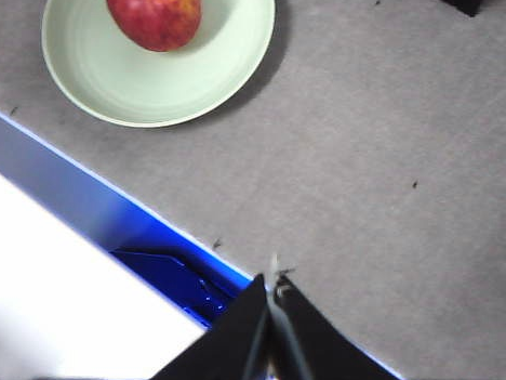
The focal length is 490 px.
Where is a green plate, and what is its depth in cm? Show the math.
Pixel: (128, 84)
Endpoints: (42, 30), (271, 30)
Apparent size = 271 - 42 = 229 px
Physical size ≈ 19.5 cm
Distance from the camera = focal length * physical size / apparent size = 490 * 19.5 / 229 = 41.7 cm
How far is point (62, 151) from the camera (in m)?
0.413
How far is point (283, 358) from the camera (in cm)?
10.2
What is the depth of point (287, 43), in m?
0.422
